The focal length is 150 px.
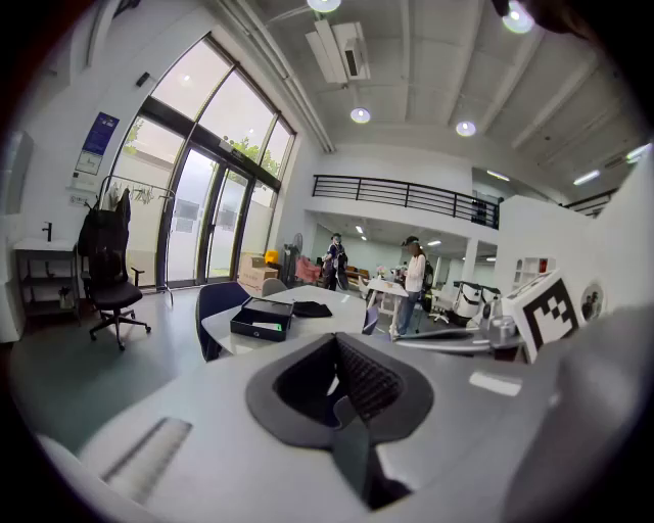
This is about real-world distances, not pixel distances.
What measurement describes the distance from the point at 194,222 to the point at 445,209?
218.93 inches

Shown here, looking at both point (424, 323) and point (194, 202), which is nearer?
point (194, 202)

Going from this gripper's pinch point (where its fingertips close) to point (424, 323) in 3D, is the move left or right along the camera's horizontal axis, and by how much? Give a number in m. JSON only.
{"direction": "right", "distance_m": 1.958}

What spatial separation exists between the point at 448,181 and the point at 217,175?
5.42 meters

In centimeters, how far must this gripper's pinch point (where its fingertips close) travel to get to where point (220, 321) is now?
71.4

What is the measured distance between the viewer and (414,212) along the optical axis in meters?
3.65

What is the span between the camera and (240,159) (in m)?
2.45

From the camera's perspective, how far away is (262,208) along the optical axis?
343.9cm

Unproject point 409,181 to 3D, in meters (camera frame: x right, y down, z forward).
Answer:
(2.197, -2.176, 3.689)

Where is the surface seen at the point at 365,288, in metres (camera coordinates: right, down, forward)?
(0.621, 0.485, 2.584)

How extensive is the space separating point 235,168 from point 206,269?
1995 millimetres

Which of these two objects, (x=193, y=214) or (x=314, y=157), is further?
(x=314, y=157)

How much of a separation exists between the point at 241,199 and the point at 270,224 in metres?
1.05

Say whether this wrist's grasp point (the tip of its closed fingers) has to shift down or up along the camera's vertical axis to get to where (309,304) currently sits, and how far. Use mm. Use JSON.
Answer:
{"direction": "down", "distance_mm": 235}

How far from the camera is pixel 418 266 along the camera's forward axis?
1.96 metres

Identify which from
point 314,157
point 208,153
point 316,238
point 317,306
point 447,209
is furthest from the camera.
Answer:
point 316,238

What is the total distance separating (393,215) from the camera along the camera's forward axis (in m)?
3.82

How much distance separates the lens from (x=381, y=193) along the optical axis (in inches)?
156.08

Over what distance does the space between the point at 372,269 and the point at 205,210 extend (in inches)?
208.58

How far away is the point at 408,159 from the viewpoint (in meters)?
3.66

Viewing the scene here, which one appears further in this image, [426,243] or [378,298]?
[426,243]

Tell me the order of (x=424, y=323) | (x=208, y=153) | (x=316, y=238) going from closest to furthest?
1. (x=208, y=153)
2. (x=424, y=323)
3. (x=316, y=238)

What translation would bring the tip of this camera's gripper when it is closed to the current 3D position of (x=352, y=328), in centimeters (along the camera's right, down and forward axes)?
(11.5, 31.2, 67.2)

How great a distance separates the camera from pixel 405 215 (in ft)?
12.23

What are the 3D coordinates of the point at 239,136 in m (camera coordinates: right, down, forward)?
(-1.744, -2.425, 2.271)

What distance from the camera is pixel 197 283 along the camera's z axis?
7.425 ft

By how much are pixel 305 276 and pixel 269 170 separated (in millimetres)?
2814
